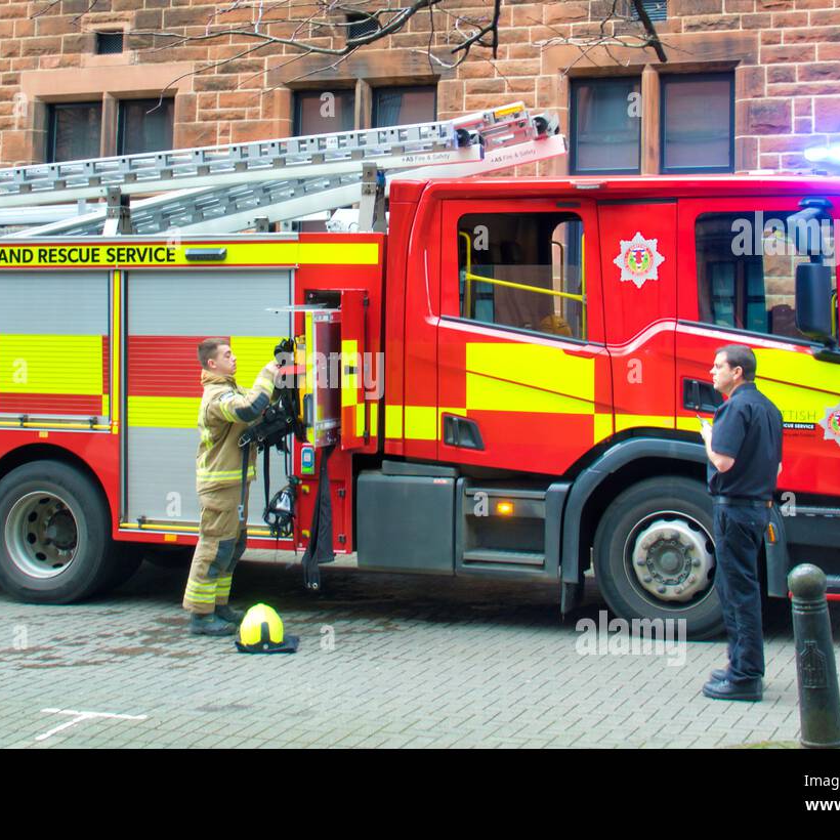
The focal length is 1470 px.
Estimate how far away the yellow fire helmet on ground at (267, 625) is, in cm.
866.4
